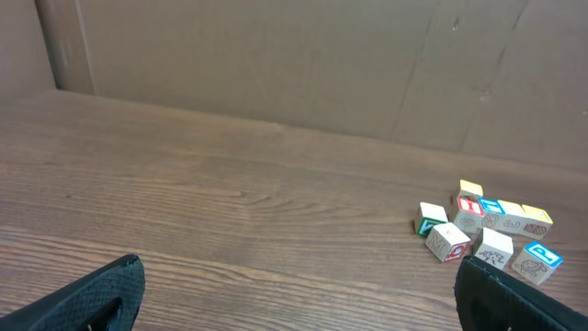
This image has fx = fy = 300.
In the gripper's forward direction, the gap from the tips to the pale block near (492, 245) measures 18.8 cm.
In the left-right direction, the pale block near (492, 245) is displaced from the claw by 22.2 cm to the right.
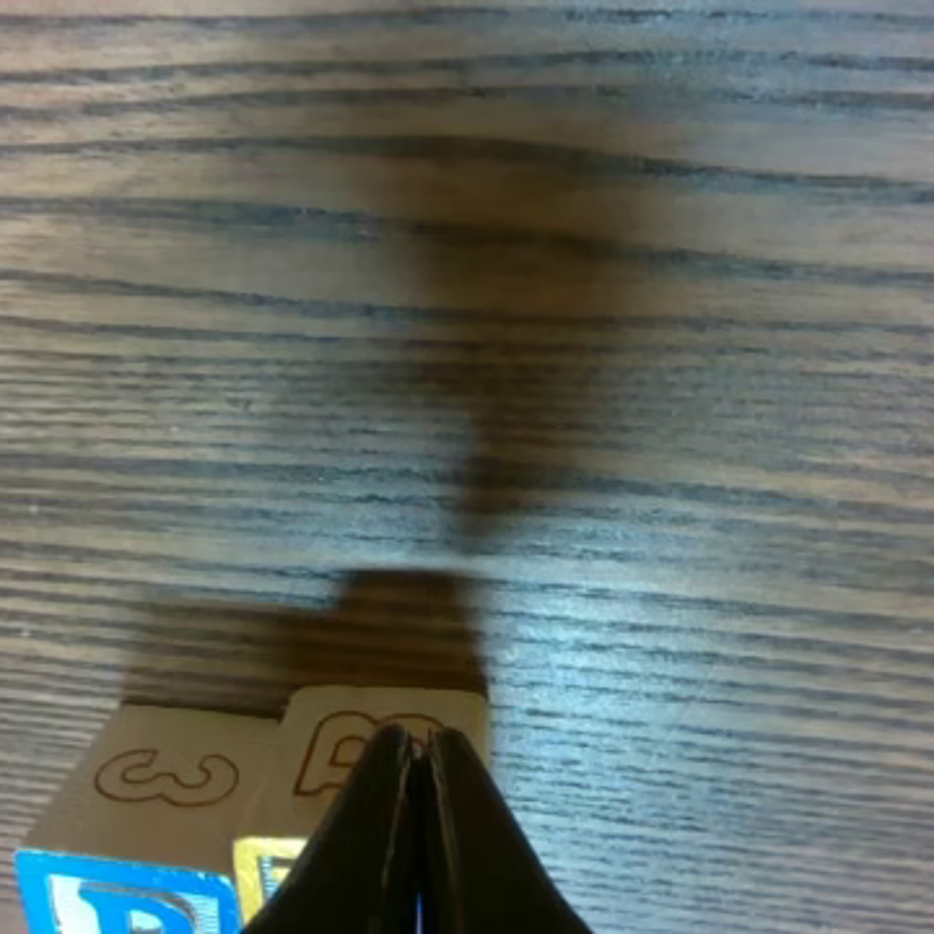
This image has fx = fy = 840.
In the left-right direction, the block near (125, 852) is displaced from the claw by 3.7 cm to the left.
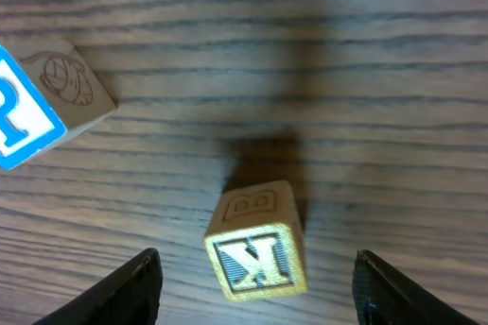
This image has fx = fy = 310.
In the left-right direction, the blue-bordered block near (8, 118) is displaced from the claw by 7.3 cm to the left.
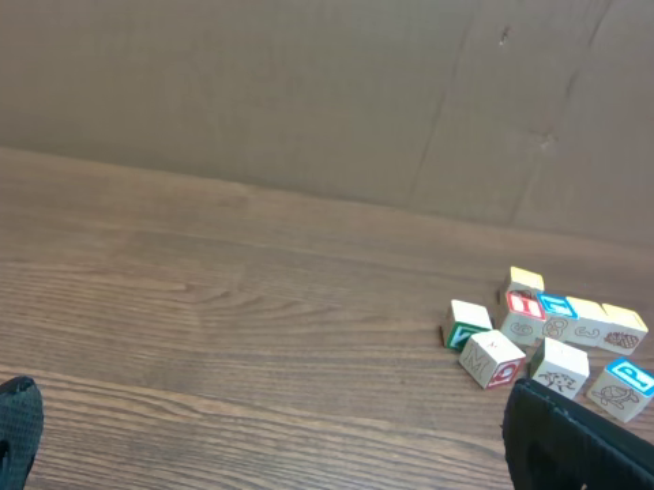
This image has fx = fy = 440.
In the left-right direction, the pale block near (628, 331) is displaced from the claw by 32.2 cm to the right.
